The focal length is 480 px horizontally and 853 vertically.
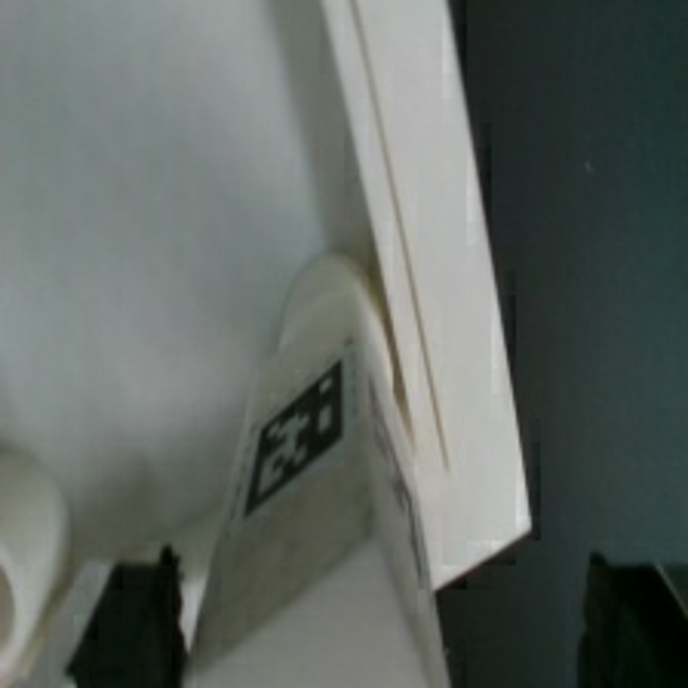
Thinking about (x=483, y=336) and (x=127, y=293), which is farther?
(x=127, y=293)

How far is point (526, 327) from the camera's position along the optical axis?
16.7 cm

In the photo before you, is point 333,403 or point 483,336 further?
point 483,336

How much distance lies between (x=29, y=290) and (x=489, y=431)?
0.146 meters

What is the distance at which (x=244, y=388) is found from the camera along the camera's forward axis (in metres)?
0.165

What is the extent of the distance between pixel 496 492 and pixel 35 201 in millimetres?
150

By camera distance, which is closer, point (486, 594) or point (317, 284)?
point (317, 284)

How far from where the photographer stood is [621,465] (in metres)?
0.179

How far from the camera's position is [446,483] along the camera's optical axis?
0.473 ft

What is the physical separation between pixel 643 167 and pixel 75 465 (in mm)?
198

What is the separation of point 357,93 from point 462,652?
0.132 m

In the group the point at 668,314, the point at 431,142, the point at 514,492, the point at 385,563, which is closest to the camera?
the point at 385,563

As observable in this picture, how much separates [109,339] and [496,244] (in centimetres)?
12.9

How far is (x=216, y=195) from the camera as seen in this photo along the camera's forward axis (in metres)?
0.153

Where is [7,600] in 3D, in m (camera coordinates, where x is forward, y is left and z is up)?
(0.157, 0.111, -0.048)

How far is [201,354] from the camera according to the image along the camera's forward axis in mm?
162

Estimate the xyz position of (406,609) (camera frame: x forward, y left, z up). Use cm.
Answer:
(6.8, -0.8, -2.1)

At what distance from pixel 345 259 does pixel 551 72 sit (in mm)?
72

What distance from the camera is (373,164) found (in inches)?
4.95

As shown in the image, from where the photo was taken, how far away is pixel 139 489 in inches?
6.69

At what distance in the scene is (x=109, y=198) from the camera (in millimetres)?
151

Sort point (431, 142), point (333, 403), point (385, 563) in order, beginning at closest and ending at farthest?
point (385, 563)
point (333, 403)
point (431, 142)

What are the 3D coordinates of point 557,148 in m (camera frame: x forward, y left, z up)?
(0.157, -0.067, 0.034)
